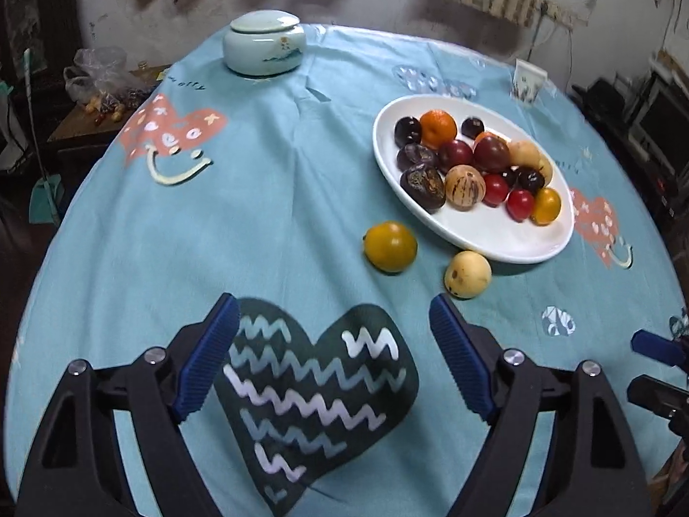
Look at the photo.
Operator: 3 centimetres of clearance, enough for the dark brown fruit @ (423, 184)?
[1] No
[2] Yes
Robot: [1]
Operator: what depth is the pale yellow fruit @ (468, 273) at
[1] 4.2 centimetres
[2] 1.9 centimetres
[3] 9.3 centimetres
[4] 20.4 centimetres
Robot: [4]
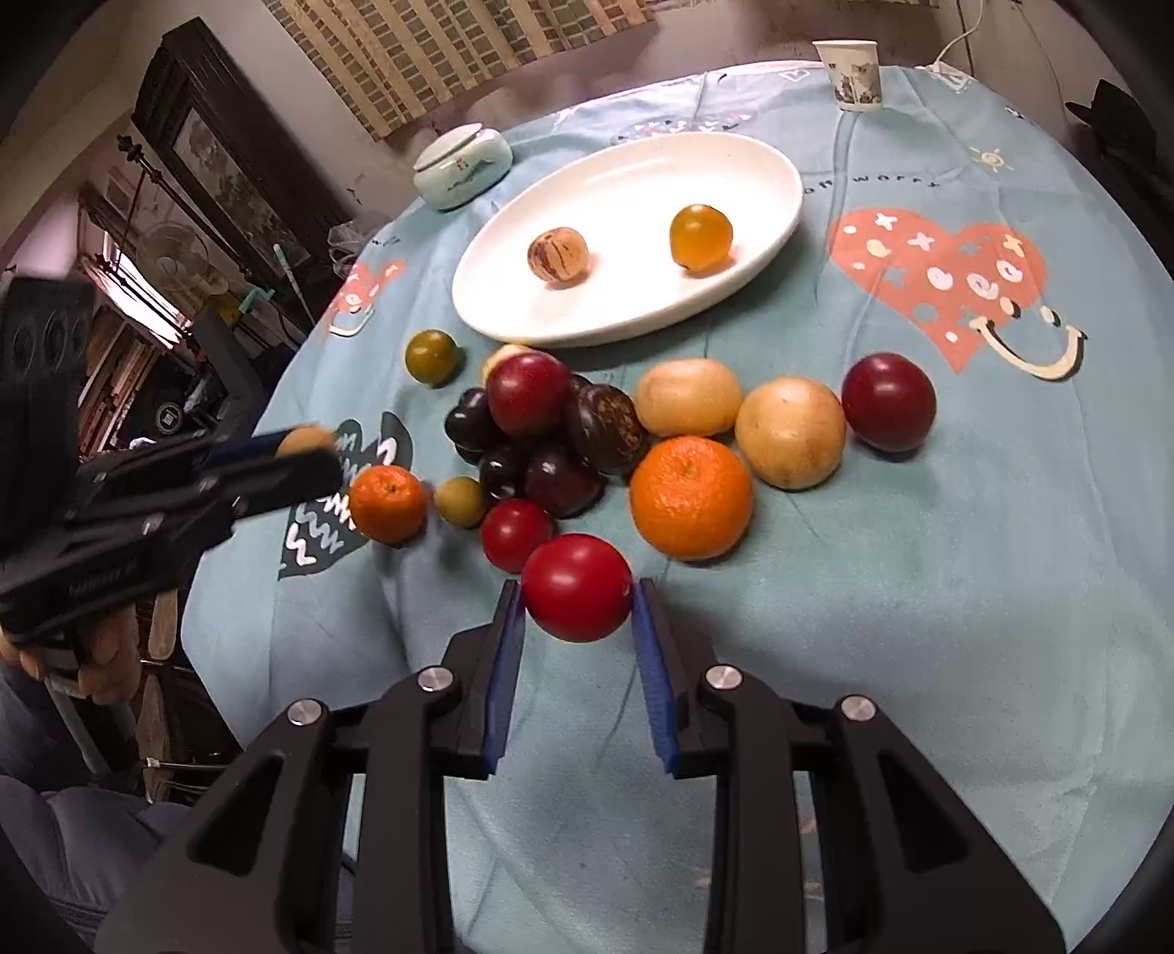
Operator: 7 centimetres of clearance, enough for the orange fruit @ (690, 494)?
[1] No
[2] Yes
Robot: [2]
Operator: what depth is the plate @ (621, 197) at
[1] 141.0 centimetres
[2] 32.3 centimetres
[3] 67.5 centimetres
[4] 15.4 centimetres
Robot: [2]
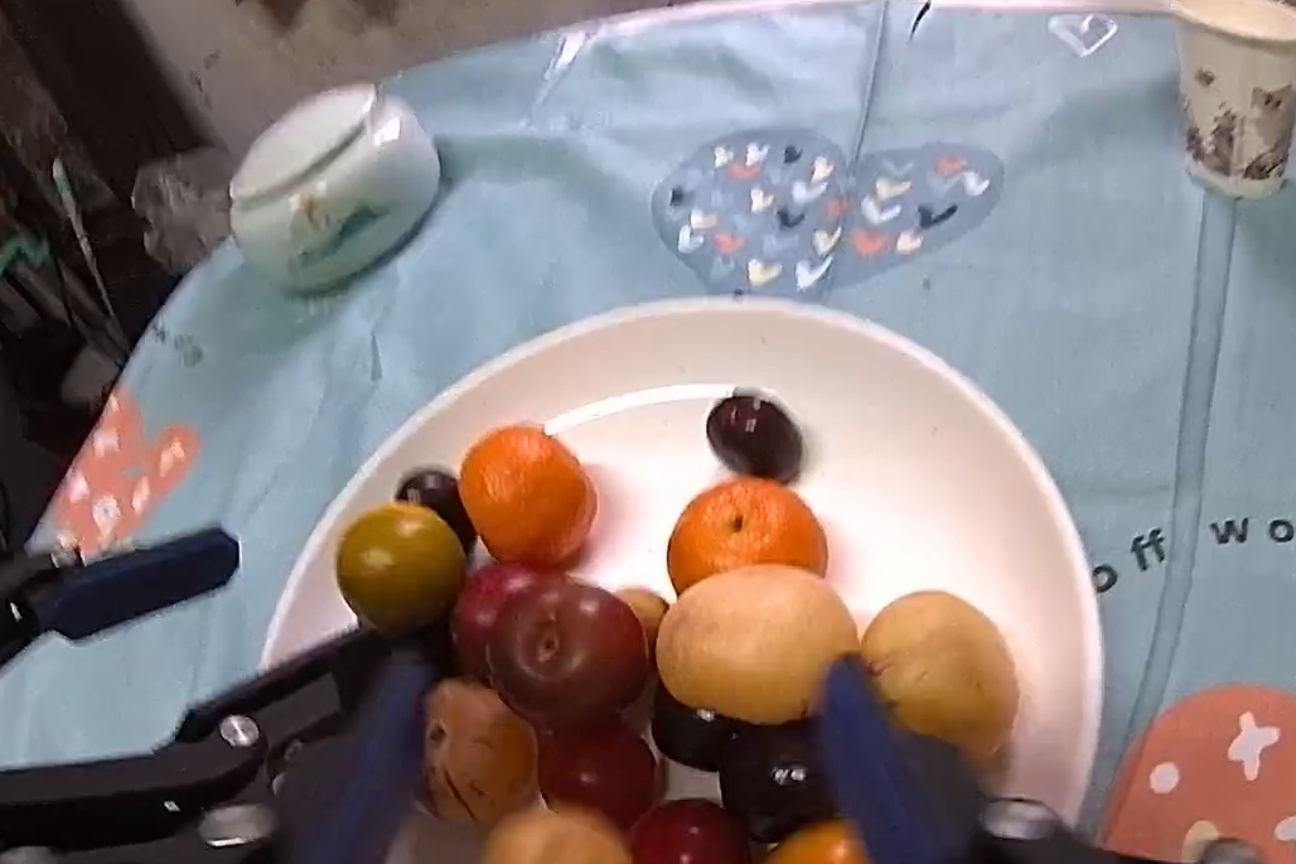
Operator: 10 centimetres of clearance, enough for the pale round fruit @ (748, 648)?
[1] No
[2] Yes
Robot: [2]
Operator: what depth is the pale round fruit @ (748, 648) at
[1] 7.5 centimetres
[2] 16.2 centimetres
Robot: [2]
